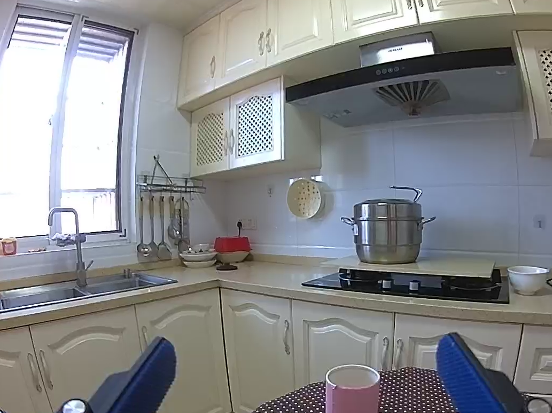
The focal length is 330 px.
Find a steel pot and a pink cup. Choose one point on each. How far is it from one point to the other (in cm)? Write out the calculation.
Steel pot: pixel (388, 232), depth ≈ 119.6 cm
Pink cup: pixel (351, 405), depth ≈ 42.2 cm
Gap across the image ≈ 37.0 cm
Depth gap = 119.6 - 42.2 = 77.4 cm
Total distance = √(gap across the image² + depth gap²) = √(37.0² + 77.4²) = 85.8 cm
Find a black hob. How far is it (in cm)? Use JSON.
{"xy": [409, 285], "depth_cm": 106.0}
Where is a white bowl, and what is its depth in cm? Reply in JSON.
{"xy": [528, 278], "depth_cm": 87.1}
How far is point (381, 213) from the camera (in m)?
1.196
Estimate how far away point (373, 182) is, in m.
1.586
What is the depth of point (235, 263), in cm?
194.4
